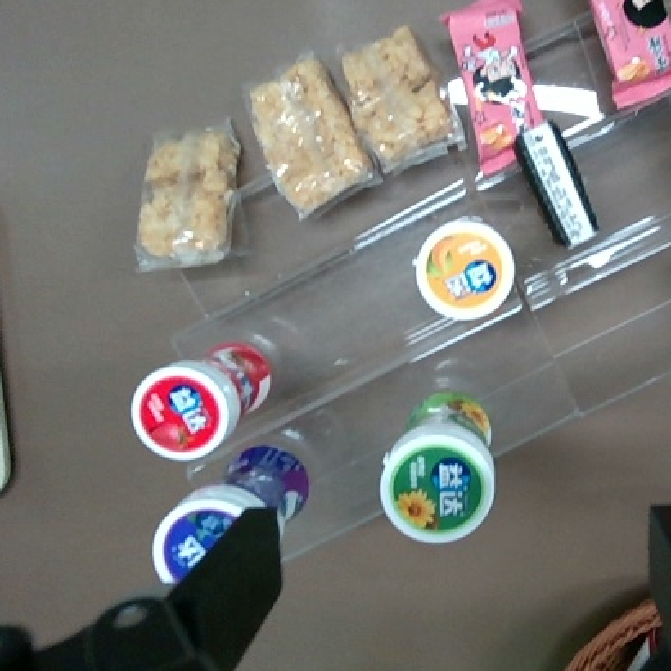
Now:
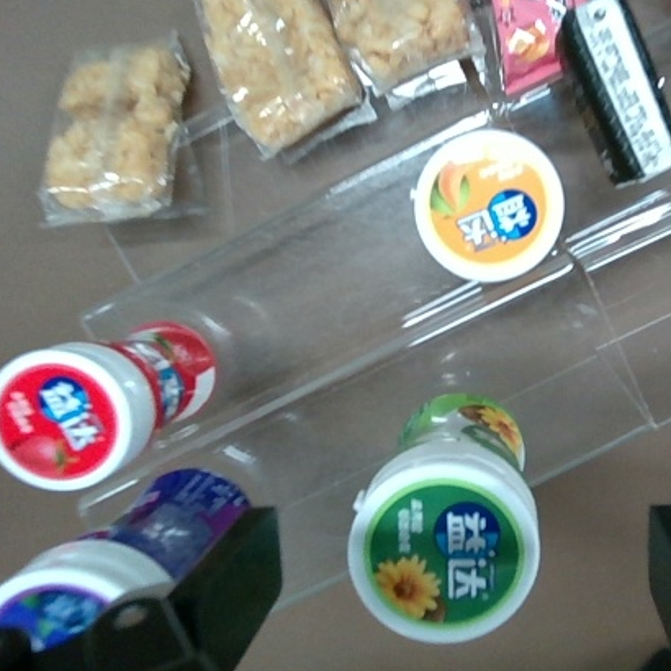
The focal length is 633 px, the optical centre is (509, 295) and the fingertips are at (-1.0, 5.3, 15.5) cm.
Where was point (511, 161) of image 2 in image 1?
[479, 241]
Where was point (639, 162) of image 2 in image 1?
[567, 236]
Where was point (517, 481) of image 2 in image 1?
[482, 447]
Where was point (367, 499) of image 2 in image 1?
[390, 457]
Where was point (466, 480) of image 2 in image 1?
[450, 445]
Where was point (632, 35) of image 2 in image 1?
[561, 150]
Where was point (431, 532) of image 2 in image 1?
[429, 476]
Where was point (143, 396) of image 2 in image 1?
[233, 397]
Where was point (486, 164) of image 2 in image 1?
[463, 244]
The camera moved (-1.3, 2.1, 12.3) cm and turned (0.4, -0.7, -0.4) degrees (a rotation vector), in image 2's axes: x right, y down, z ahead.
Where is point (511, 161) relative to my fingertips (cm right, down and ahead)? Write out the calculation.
In image 1: (479, 241)
Lens distortion: small
With the camera's turn undone = (479, 241) rotated by (-0.4, 0.7, 0.4) degrees = (487, 245)
Disparity in y = 245 - 161 = 84 px
Pixels from centre = 245 - 295 = -50 px
Depth = (focal length * move down - pixels from centre * move ahead) / disparity = (633 * 2.1 - (-50) * 12.3) / 84 = (1329.3 - (-615)) / 84 = 1944.3 / 84 = 23.1 cm
Right of the camera = (x - centre x) * depth / focal length = (511 - 509) * 23.1 / 633 = 0.1 cm
Down from the camera = (y - centre y) * depth / focal length = (161 - 295) * 23.1 / 633 = -4.9 cm
From the fingertips = (right, down, depth) - fingertips = (0.1, -4.9, 23.1) - (-1.0, 5.3, 15.5) = (1.1, -10.2, 7.6) cm
Would the fingertips close on that exact spot? no
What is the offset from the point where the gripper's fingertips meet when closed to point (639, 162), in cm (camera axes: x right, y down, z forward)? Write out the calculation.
In image 1: (567, 236)
Lens distortion: small
With the camera's turn undone = (567, 236) rotated by (-0.4, 0.7, 0.4) degrees = (575, 241)
Disparity in y = 241 - 162 = 79 px
Pixels from centre = 241 - 295 = -54 px
Depth = (focal length * move down - pixels from centre * move ahead) / disparity = (633 * 2.1 - (-54) * 12.3) / 79 = (1329.3 - (-664.2)) / 79 = 1993.5 / 79 = 25.2 cm
Right of the camera = (x - centre x) * depth / focal length = (639 - 509) * 25.2 / 633 = 5.2 cm
Down from the camera = (y - centre y) * depth / focal length = (162 - 295) * 25.2 / 633 = -5.3 cm
From the fingertips = (right, down, depth) - fingertips = (5.2, -5.3, 25.2) - (-1.0, 5.3, 15.5) = (6.2, -10.6, 9.7) cm
Would the fingertips close on that exact spot? no
